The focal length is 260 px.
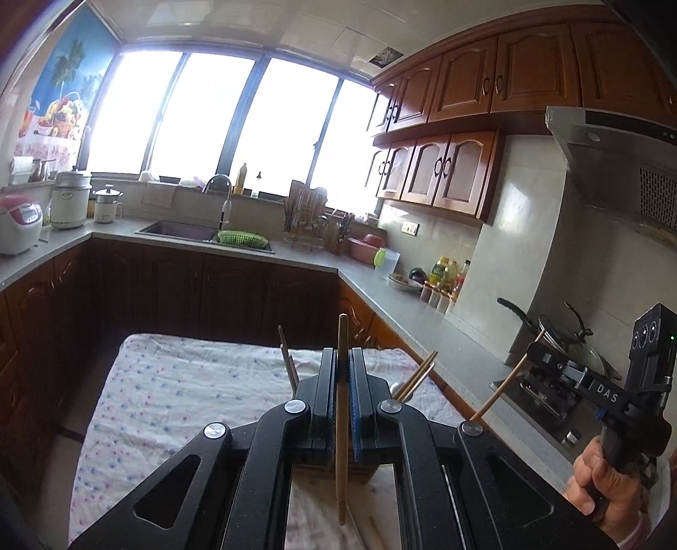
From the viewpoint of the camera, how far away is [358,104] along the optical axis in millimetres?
1746

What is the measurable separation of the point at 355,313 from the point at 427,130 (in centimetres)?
103.9

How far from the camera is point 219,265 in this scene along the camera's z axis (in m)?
1.19

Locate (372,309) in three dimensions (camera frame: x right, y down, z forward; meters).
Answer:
(0.120, 0.080, 1.044)

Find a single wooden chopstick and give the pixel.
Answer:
[342, 415]

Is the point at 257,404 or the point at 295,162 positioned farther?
the point at 295,162

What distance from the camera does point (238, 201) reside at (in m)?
1.56

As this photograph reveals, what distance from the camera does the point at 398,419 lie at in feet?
0.25

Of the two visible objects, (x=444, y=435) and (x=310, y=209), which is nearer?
(x=444, y=435)

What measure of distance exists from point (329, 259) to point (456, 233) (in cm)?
77.1

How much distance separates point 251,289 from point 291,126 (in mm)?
1295

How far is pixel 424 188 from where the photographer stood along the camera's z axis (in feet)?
4.11

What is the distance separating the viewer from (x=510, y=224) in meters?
0.82

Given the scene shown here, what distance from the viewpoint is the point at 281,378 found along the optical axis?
21.02 inches

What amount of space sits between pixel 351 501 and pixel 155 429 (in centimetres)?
32.6

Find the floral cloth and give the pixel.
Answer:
(178, 381)

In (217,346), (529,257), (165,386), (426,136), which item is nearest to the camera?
(165,386)

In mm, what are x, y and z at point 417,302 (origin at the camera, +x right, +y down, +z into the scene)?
(361, 60, 1217)

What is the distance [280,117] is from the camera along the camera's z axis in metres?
1.62
